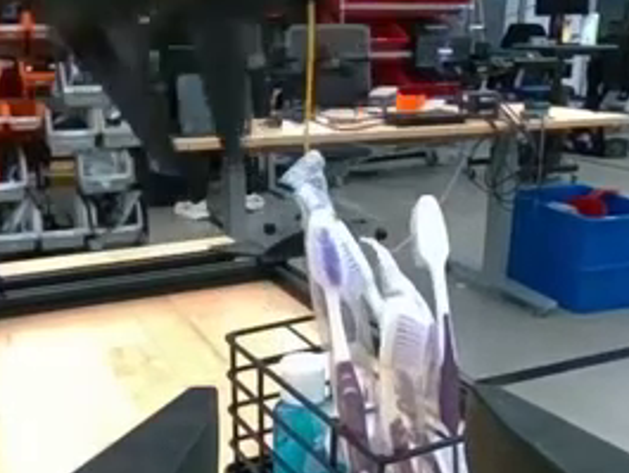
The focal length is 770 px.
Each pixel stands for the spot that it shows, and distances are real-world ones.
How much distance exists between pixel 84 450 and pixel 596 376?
88.38 inches

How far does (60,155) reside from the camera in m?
2.25

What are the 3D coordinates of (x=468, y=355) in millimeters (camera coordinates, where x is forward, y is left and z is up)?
(2581, -510, -400)

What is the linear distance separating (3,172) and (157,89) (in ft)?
6.86

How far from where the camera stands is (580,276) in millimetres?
2896

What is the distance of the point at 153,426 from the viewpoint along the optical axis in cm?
8.7

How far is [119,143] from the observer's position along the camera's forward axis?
2.26 metres

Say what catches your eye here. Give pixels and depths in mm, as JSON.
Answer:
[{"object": "basket", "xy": [357, 471], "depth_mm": 319}]

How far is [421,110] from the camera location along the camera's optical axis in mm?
2902

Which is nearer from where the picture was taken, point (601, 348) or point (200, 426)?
point (200, 426)

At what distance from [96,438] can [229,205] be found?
2249 mm

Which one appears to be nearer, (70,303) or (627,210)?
(70,303)

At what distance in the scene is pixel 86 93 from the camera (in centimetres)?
222.3

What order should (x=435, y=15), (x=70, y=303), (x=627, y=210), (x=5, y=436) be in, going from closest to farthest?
(x=5, y=436) < (x=70, y=303) < (x=627, y=210) < (x=435, y=15)

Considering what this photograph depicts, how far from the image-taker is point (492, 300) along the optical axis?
10.176ft

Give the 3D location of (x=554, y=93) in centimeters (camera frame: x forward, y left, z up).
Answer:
(340.1, -102.1, 60.6)

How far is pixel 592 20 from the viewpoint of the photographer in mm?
5113

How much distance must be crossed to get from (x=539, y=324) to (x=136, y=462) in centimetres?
291.8
